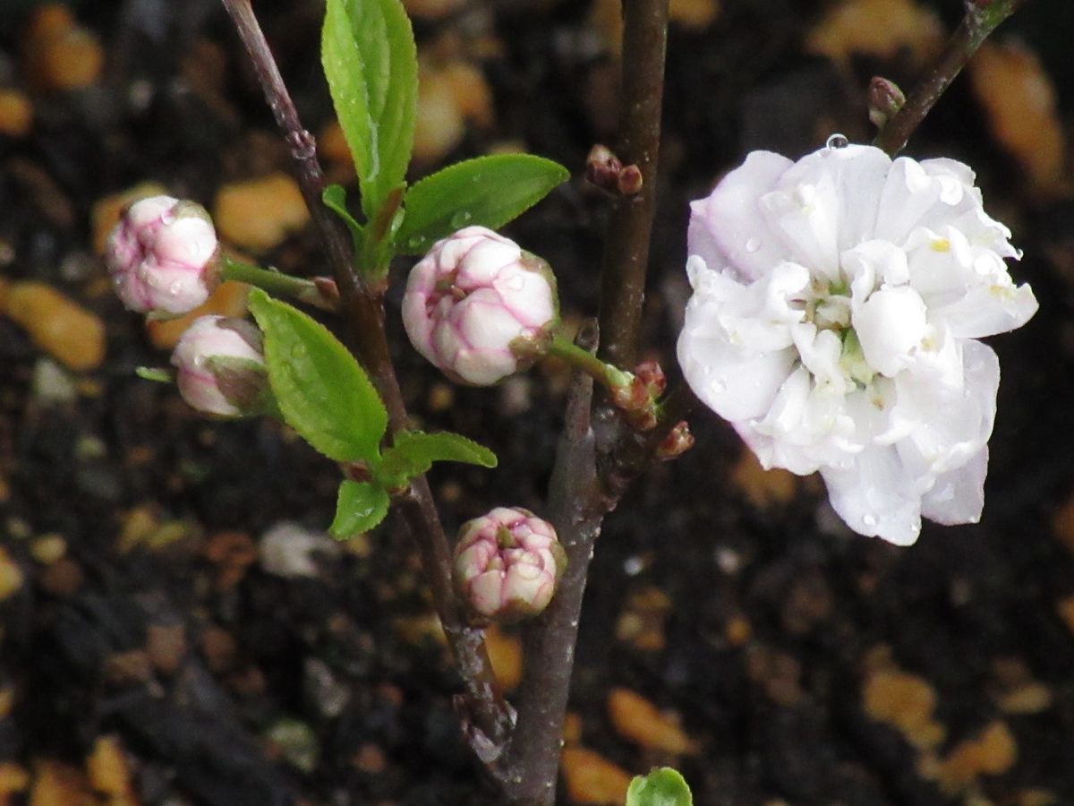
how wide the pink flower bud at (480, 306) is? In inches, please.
0.4 inches
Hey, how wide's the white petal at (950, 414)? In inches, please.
0.3 inches
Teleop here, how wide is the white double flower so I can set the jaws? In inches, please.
1.0 inches
